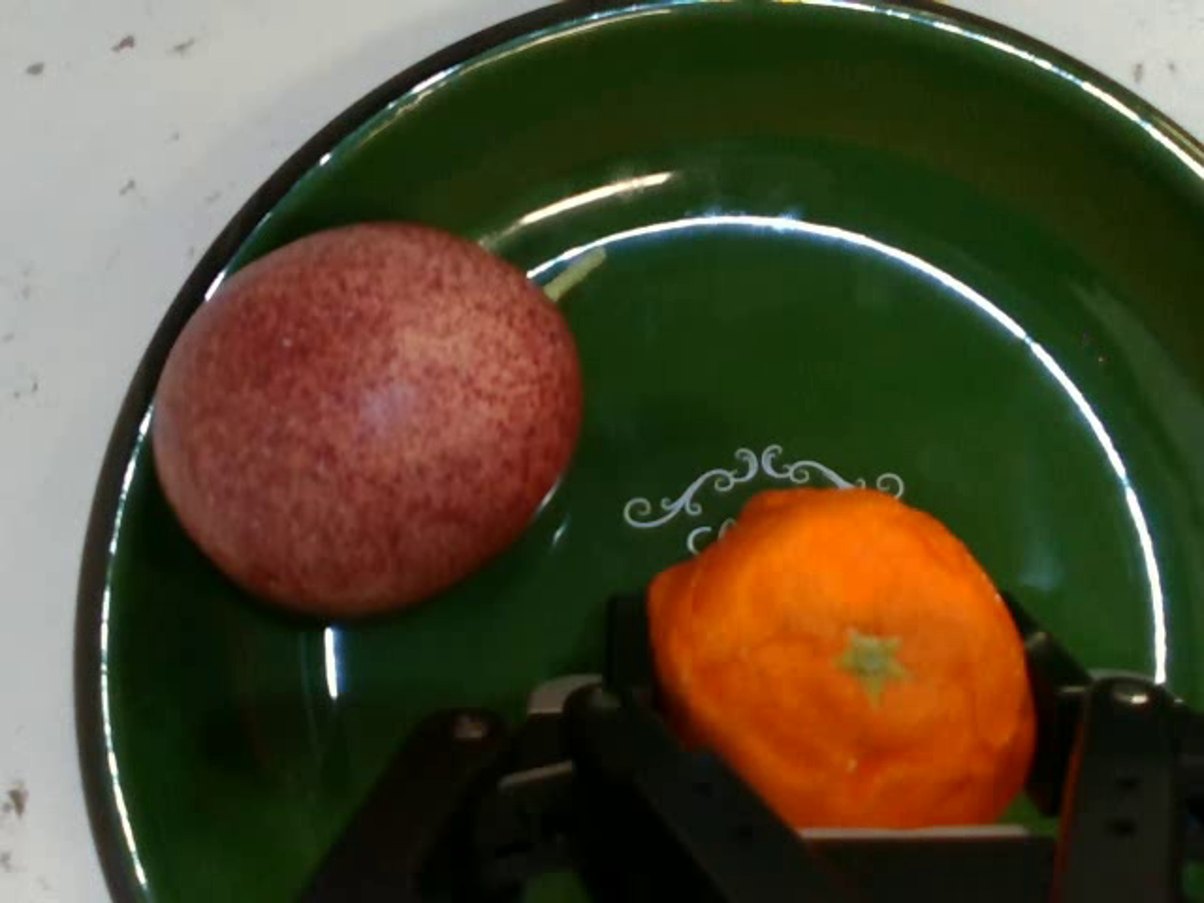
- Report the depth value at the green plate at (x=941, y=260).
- approximately 230 millimeters
